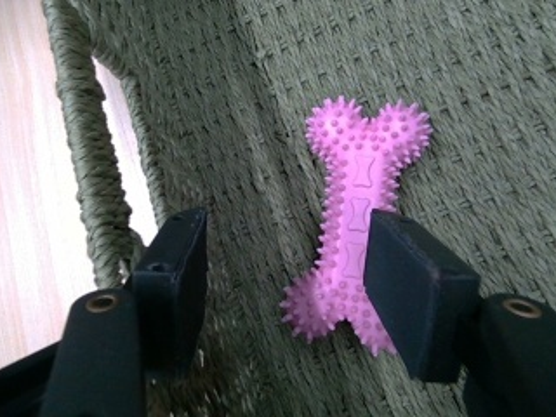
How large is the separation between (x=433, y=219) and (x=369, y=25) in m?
0.12

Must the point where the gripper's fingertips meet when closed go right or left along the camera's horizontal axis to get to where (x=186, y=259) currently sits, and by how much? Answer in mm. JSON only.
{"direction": "left", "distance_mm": 19}

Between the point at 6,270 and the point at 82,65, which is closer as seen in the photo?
the point at 82,65

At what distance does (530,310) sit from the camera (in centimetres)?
7.0

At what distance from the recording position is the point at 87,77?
0.373 ft

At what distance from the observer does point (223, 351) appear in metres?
0.16

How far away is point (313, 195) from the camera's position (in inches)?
8.15

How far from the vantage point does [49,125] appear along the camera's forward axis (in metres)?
0.25

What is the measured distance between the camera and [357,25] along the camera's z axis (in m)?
0.22

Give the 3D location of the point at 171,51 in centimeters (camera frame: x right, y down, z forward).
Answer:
(-7.0, -10.2, 24.0)

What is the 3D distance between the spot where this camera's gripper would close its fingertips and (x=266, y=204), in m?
0.10

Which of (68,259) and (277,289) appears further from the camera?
(68,259)

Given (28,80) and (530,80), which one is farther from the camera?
(28,80)

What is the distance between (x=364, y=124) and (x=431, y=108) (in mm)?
49

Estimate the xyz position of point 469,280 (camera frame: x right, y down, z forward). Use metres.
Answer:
(0.035, 0.013, 0.071)

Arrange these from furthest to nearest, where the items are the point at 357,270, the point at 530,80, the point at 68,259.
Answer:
the point at 68,259 > the point at 530,80 > the point at 357,270

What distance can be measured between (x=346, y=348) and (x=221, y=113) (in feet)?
0.49

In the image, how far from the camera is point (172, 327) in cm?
7.1

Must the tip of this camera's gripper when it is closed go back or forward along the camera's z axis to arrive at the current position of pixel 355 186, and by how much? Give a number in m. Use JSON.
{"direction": "forward", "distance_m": 0.063}

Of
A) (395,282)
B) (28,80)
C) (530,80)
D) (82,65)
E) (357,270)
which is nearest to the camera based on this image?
(395,282)

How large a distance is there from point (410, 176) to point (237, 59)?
12.4cm

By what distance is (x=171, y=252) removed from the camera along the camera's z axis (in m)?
0.08

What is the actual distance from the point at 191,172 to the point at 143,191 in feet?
0.14

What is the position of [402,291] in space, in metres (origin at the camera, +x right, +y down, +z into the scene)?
(0.027, 0.018, 0.085)

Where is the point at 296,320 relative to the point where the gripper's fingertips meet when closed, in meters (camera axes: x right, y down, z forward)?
(0.008, 0.044, 0.059)

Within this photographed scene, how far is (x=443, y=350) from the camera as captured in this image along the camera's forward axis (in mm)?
75

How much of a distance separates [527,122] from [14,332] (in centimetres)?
31.8
